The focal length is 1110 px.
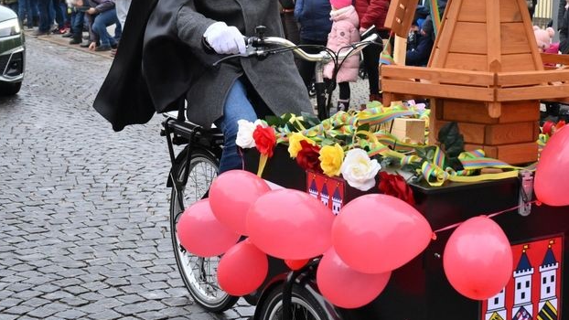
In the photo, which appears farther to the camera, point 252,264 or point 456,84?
point 252,264

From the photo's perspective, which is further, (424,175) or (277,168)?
(277,168)

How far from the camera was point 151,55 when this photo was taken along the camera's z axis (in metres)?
4.89

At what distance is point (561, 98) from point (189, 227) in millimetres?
1513

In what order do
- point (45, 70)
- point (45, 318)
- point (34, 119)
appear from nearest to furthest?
1. point (45, 318)
2. point (34, 119)
3. point (45, 70)

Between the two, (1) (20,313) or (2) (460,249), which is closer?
(2) (460,249)

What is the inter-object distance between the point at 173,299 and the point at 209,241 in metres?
1.42

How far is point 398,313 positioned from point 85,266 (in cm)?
299

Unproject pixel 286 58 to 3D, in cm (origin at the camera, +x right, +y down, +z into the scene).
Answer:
(1, -46, 500)

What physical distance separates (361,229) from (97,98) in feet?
8.22

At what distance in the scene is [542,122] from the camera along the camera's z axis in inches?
161

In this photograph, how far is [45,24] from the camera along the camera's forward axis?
21.6 meters

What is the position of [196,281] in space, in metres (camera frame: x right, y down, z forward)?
(-0.44, 0.60, 5.52)

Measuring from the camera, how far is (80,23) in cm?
1944

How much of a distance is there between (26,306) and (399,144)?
247cm

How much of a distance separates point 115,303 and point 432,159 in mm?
2541

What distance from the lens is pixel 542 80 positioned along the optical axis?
11.4 feet

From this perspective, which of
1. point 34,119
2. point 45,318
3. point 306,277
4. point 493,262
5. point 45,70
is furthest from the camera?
point 45,70

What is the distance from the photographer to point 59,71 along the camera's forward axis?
15.3m

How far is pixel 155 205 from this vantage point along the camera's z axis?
7.54 metres

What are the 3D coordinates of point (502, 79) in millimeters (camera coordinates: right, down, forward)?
(667, -247, 3368)

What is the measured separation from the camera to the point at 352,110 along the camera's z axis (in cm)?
408

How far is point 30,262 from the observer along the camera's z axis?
6.15m
